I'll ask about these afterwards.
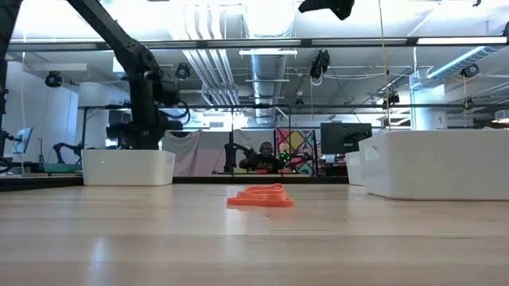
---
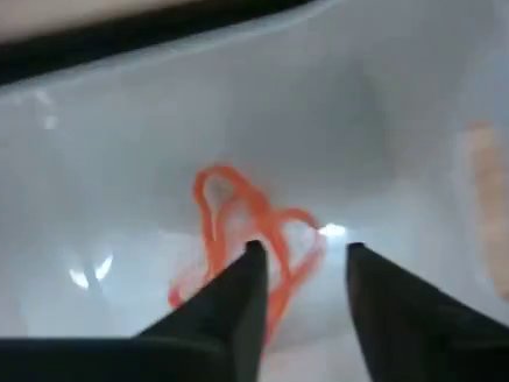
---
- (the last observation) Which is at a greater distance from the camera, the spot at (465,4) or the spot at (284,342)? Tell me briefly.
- Farther: the spot at (284,342)
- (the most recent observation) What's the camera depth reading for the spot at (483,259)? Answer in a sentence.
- I'd estimate 6.7 in.
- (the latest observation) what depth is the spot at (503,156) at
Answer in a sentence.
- It's roughly 6.3 in from the lens.
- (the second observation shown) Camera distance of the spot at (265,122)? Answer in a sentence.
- That's 6.3 in.
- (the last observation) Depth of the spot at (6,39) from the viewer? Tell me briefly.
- Depth: 5.9 in.
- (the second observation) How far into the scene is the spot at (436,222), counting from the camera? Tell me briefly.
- Depth: 6.6 in.
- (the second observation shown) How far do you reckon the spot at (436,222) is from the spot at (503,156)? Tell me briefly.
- Looks like 1.6 in.
